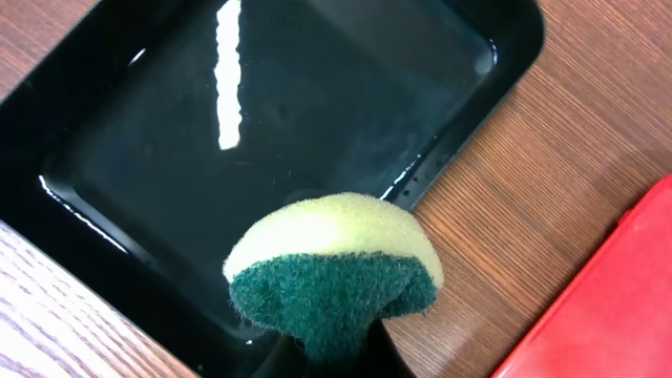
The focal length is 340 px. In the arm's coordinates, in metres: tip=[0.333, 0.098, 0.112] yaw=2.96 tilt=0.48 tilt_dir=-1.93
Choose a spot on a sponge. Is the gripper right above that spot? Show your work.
Sponge: pixel (332, 263)
Where the gripper would land: (317, 246)
Gap right in the image ≈ -0.004 m
Gap up in the image ≈ 0.020 m (measured parallel to the ground, though from here the point appears below the landing spot)
Image right, in the arm's axes = (cos(yaw), sin(yaw)) = (cos(2.96), sin(2.96)) = (-0.984, 0.181)
Image up, in the arm's axes = (-sin(yaw), cos(yaw)) = (-0.181, -0.984)
Move = gap right × image right + gap up × image up = -0.004 × (-0.984, 0.181) + 0.020 × (-0.181, -0.984) = (0.000, -0.020) m
New position = tip + move = (0.333, 0.098) + (0.000, -0.020) = (0.333, 0.078) m
Length of the move = √(0.000² + (-0.020)²) = 0.02000 m
Lined up (within 0.02 m)? 0.02000 ≥ 0.02, so no
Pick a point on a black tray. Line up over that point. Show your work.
Black tray: pixel (316, 95)
Where the gripper would land: (317, 246)
Gap right in the image ≈ -0.001 m
Gap up in the image ≈ 0.095 m
Image right, in the arm's axes = (cos(yaw), sin(yaw)) = (cos(2.96), sin(2.96)) = (-0.984, 0.181)
Image up, in the arm's axes = (-sin(yaw), cos(yaw)) = (-0.181, -0.984)
Move = gap right × image right + gap up × image up = -0.001 × (-0.984, 0.181) + 0.095 × (-0.181, -0.984) = (-0.016, -0.094) m
New position = tip + move = (0.333, 0.098) + (-0.016, -0.094) = (0.317, 0.004) m
Length of the move = √((-0.016)² + (-0.094)²) = 0.095 m
Lined up before moving (within 0.02 m)? 0.095 ≥ 0.02, so no
